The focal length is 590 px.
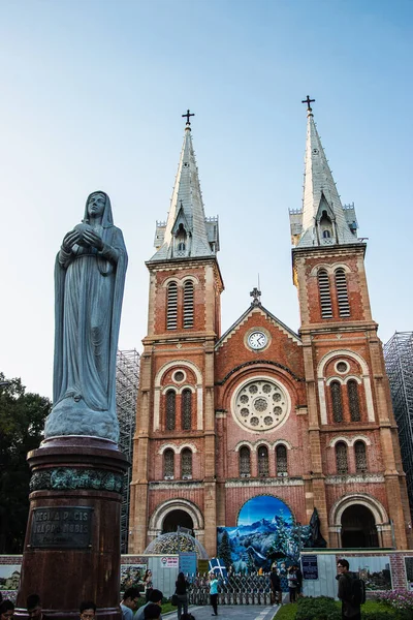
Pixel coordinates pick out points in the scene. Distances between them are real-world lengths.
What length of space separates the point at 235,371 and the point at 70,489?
30.3 meters

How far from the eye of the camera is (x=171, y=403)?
3712 cm

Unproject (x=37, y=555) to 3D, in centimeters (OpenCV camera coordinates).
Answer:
(-196, 284, 683)

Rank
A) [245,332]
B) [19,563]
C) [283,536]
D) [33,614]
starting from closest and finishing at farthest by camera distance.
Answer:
[33,614] → [19,563] → [283,536] → [245,332]

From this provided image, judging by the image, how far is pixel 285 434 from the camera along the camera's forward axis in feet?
115

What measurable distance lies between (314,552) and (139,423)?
58.0 feet

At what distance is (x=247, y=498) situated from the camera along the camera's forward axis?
33.5 metres

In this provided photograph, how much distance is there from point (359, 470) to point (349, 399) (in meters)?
4.20

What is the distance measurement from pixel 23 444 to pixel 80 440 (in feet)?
120

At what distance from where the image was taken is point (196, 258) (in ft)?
135

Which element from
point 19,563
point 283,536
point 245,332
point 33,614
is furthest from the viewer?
point 245,332

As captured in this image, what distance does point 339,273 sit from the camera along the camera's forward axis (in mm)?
39281

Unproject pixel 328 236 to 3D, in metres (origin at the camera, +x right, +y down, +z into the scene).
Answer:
(8.53, -5.15, 41.12)

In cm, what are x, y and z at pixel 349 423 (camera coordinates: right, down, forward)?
(836, 661, 3450)

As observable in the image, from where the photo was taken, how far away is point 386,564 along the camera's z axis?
65.0 ft

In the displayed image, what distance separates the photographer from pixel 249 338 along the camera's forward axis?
38.2 metres

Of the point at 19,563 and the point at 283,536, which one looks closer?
the point at 19,563

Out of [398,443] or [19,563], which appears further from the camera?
[398,443]

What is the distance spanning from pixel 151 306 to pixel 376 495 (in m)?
18.5

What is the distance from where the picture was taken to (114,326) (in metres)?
8.75

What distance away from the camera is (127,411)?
162 feet

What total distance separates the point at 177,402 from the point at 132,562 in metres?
15.0

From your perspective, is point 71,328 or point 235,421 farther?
point 235,421
